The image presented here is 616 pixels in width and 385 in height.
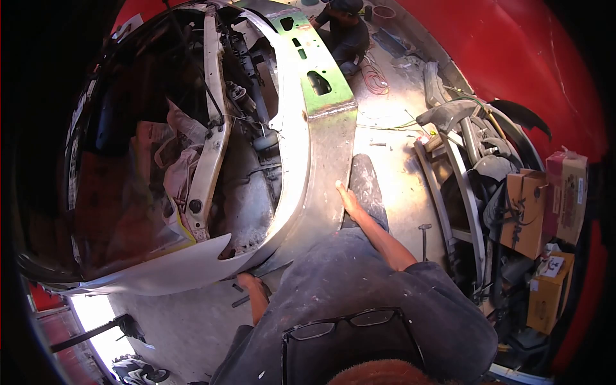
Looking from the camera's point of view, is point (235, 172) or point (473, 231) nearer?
point (235, 172)

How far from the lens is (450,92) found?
55.65 inches

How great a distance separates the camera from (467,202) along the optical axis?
0.908 meters

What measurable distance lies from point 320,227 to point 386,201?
105.7 centimetres

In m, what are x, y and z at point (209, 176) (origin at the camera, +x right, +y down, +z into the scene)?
(-0.272, -0.062, 0.468)

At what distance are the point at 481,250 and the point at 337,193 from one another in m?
1.025

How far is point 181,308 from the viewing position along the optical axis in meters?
1.471

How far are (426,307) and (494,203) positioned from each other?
1046 mm

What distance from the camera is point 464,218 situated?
1387 mm

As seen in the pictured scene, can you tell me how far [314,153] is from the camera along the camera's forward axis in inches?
27.05

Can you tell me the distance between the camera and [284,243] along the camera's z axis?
2.247ft

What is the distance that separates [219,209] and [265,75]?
1.331 metres

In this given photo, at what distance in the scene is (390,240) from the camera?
51.6 cm

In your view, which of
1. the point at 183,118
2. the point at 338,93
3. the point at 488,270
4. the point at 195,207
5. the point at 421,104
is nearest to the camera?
the point at 195,207

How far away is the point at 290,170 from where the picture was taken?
64.1cm

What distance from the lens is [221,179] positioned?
66.8 cm

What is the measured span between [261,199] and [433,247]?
150.0 centimetres

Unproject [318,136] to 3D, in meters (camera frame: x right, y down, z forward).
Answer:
(0.022, -0.231, 0.689)

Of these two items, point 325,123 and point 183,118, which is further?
point 325,123

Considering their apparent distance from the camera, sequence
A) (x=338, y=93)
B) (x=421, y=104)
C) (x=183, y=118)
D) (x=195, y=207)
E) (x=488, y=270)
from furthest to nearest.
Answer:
(x=421, y=104)
(x=488, y=270)
(x=338, y=93)
(x=183, y=118)
(x=195, y=207)

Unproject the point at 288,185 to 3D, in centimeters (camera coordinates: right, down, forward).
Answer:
(-8.0, -4.8, 64.3)

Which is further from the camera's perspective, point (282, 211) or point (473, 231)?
point (473, 231)

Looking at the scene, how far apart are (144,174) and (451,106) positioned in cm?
138.5
